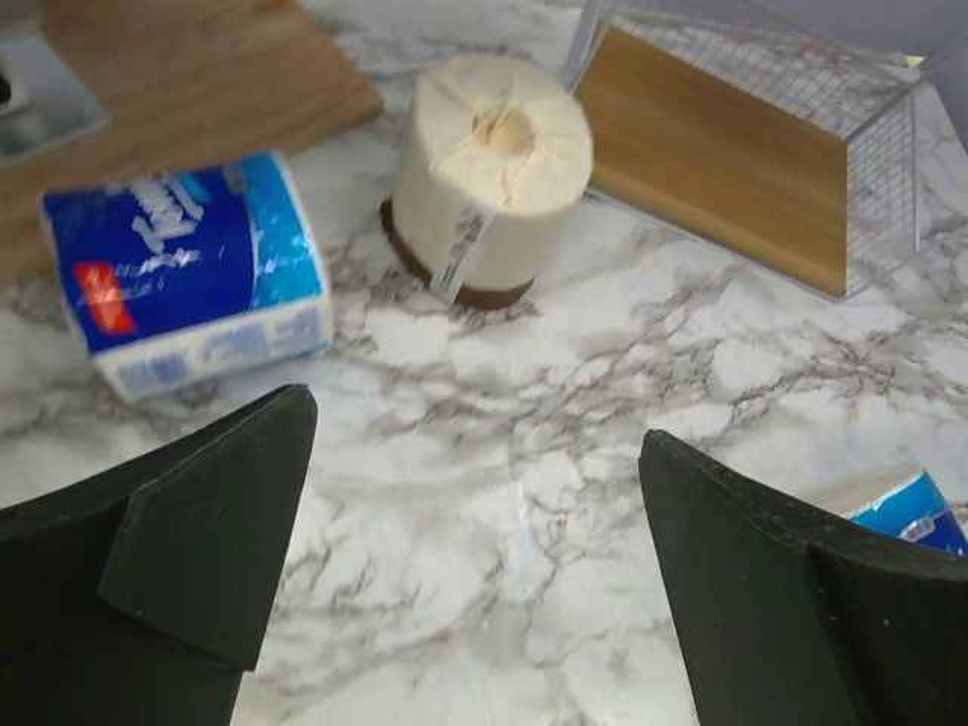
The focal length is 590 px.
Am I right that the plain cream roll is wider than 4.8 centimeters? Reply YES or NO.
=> YES
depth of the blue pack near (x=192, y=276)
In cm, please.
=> 27.1 centimeters
